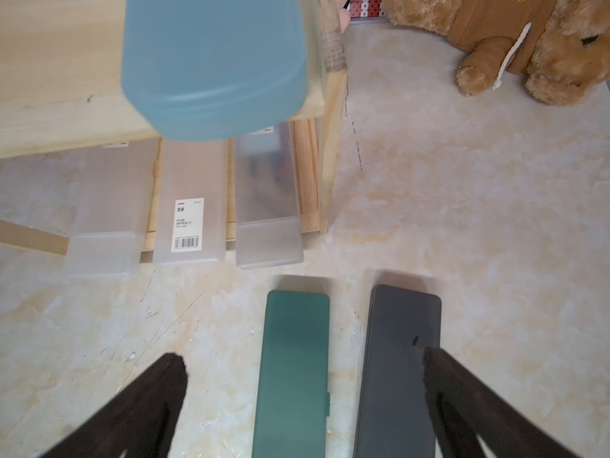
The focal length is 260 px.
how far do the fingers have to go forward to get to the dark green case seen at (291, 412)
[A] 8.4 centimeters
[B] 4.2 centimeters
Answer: A
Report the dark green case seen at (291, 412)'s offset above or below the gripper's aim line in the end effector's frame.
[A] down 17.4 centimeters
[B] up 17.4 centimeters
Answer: A
